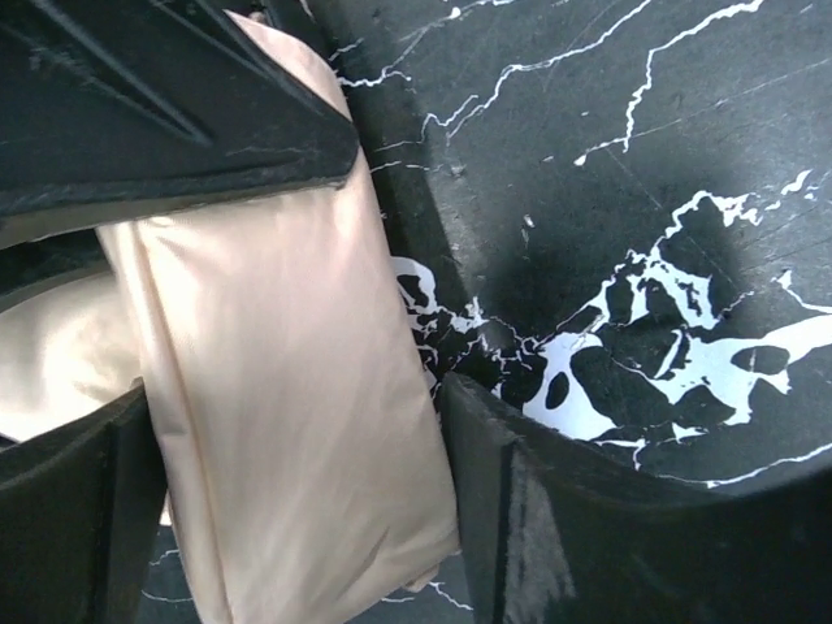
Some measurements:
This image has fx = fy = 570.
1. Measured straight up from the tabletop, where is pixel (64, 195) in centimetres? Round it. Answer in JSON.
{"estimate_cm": 8}
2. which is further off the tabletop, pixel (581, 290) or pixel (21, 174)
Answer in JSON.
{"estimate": "pixel (21, 174)"}
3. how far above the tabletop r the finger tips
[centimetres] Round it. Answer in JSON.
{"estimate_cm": 2}
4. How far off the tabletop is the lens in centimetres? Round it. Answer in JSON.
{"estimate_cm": 14}
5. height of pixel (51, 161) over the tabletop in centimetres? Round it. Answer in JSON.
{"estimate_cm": 8}
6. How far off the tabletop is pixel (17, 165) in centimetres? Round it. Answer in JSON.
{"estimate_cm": 9}
